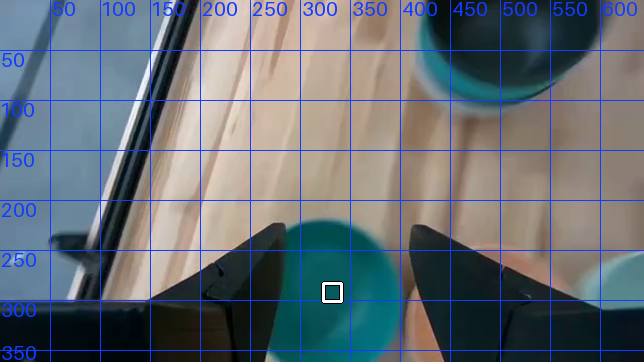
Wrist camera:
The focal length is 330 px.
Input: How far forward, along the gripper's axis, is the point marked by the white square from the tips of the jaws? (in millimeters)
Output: 210
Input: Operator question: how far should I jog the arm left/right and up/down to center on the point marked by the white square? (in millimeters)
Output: left: 1, down: 187
